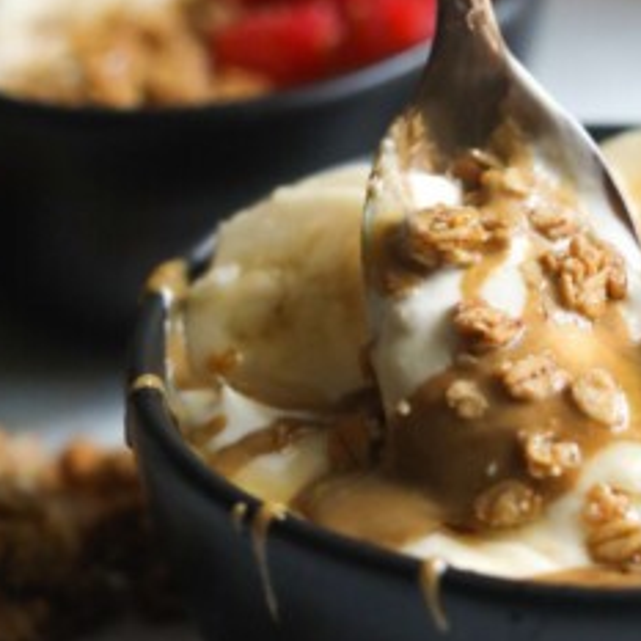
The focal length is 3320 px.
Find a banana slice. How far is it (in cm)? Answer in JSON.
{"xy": [287, 295], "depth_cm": 40.0}
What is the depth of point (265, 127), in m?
0.47
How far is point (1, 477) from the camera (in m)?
0.44
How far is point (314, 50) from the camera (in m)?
0.52
